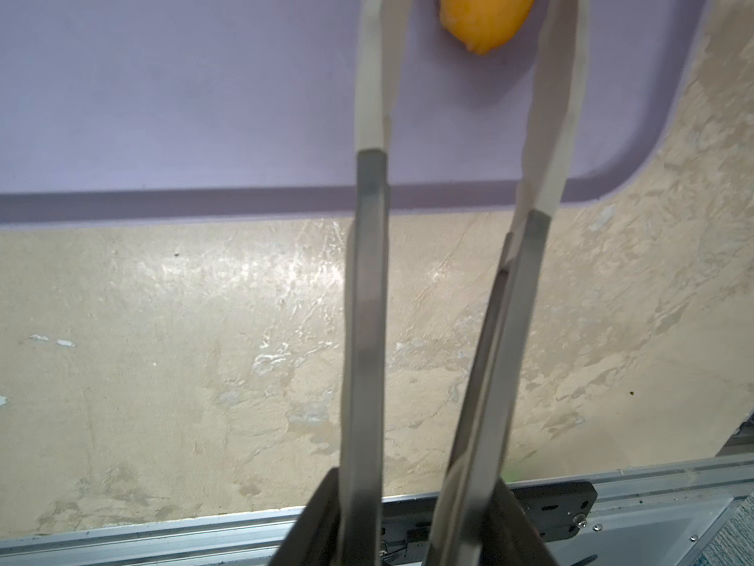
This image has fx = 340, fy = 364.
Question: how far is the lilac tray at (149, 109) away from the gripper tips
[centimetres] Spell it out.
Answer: fifteen centimetres

